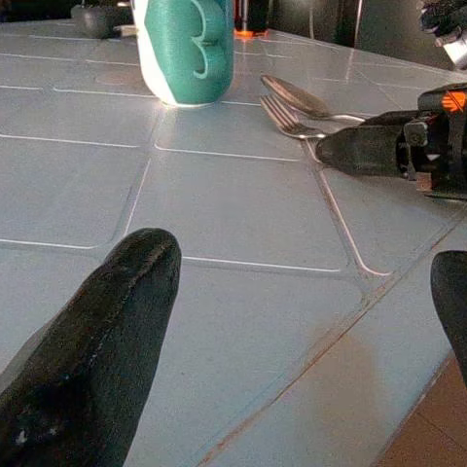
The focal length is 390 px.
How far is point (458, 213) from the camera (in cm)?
21.2
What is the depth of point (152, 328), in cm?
8.1
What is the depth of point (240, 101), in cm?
34.8
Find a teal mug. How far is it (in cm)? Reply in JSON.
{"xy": [184, 34], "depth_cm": 28.5}
